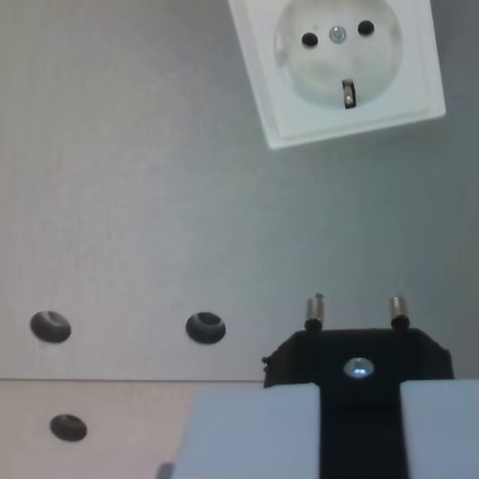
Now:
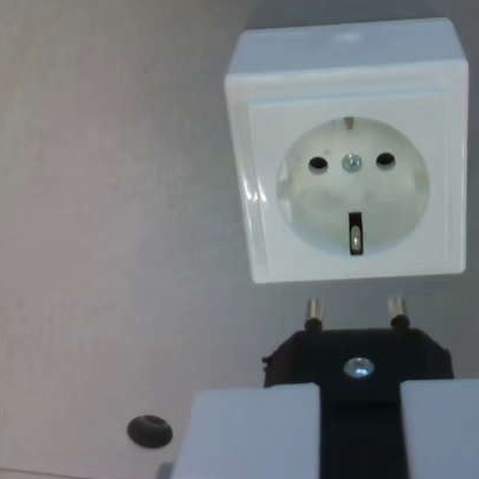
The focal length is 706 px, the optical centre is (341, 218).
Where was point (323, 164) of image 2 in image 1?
[314, 41]
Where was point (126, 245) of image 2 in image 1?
[161, 155]
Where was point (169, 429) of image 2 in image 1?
[222, 328]
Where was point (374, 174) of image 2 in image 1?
[358, 42]
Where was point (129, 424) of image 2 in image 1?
[187, 323]
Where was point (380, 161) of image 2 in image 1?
[362, 30]
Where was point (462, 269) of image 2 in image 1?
[443, 113]
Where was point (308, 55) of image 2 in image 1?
out of view
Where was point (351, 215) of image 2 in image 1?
[344, 81]
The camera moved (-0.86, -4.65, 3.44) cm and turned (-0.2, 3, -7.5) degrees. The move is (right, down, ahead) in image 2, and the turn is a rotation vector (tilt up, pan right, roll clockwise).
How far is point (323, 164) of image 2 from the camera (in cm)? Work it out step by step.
Same point in image 1: (314, 41)
Lens distortion: small
Without the rotation = (314, 41) rotated by (0.2, -3, 7.5) degrees = (301, 33)
Shift in y = 33 - 164 = -131 px
Pixels from centre = 33 - 218 = -185 px
Depth = (focal length * move down - pixels from centre * move ahead) / shift = (706 * (-4.65) - (-185) * 3.44) / (-131) = (-3282.9 - (-636.4)) / (-131) = -2646.5 / (-131) = 20.2 cm
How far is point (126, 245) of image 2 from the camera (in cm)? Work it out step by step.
Same point in image 1: (161, 155)
Lens distortion: small
Without the rotation = (161, 155) rotated by (0.2, -3, 7.5) degrees = (131, 126)
Shift in y = 126 - 245 = -119 px
Pixels from centre = 126 - 218 = -92 px
Depth = (focal length * move down - pixels from centre * move ahead) / shift = (706 * (-4.65) - (-92) * 3.44) / (-119) = (-3282.9 - (-316.48)) / (-119) = -2966.42 / (-119) = 24.9 cm
